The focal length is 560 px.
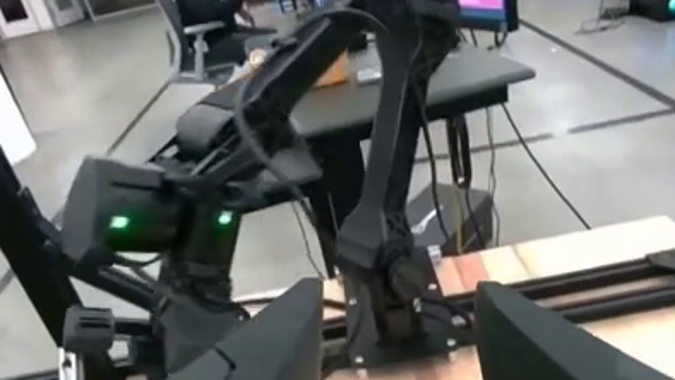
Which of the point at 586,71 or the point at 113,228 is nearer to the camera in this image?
the point at 113,228

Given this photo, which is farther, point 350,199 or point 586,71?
point 586,71

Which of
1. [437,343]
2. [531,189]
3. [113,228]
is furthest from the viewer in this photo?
[531,189]

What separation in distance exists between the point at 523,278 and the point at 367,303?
0.693 ft

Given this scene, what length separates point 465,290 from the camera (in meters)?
0.729

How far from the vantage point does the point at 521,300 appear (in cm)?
9.3

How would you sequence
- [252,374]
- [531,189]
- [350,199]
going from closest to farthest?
1. [252,374]
2. [350,199]
3. [531,189]

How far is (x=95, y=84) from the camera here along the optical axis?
5.258m

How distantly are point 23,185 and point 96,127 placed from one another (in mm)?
4178

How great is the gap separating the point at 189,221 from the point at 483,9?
0.627 meters

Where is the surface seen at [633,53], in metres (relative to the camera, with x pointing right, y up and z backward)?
(2.202, 1.013, -4.108)

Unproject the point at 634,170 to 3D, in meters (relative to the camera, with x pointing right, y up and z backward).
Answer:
(1.446, 0.095, -2.667)

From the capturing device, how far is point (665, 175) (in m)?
2.569

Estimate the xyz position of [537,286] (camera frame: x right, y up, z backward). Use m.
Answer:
(0.251, -0.122, -0.690)

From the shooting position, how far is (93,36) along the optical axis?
5752mm

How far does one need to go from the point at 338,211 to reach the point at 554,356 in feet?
3.369

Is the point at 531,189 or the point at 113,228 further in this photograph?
the point at 531,189

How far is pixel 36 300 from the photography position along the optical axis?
0.586 meters

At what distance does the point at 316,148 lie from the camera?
1029 millimetres

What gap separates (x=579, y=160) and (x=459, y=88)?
2087mm

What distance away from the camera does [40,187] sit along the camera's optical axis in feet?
11.672

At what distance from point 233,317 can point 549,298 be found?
42.7cm

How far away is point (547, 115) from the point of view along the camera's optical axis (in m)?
3.436
